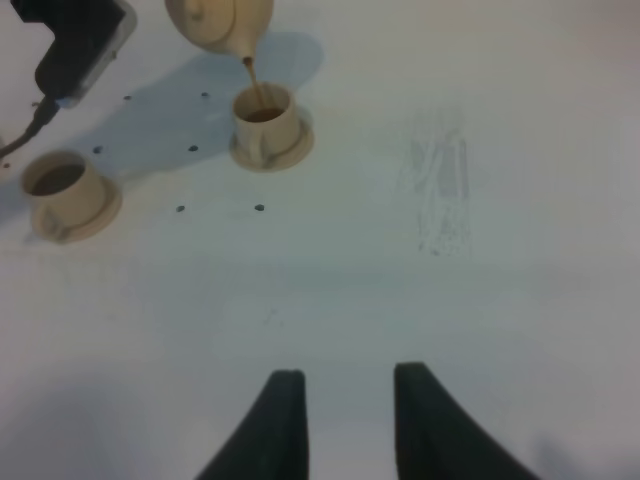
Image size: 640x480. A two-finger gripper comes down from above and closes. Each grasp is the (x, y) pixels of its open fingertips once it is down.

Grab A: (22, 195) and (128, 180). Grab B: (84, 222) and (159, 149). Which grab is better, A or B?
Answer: A

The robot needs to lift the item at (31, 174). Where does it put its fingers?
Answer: [[18, 230], [117, 174]]

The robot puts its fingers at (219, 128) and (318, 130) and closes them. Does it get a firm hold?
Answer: Yes

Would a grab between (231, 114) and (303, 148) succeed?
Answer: Yes

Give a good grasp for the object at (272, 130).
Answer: [[225, 140], [312, 117]]

